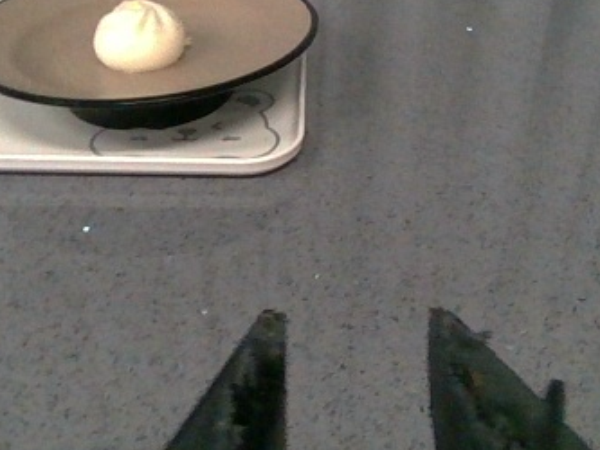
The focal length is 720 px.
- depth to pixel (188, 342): 300 millimeters
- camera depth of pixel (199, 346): 298 millimeters
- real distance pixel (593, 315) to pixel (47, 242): 256 millimeters
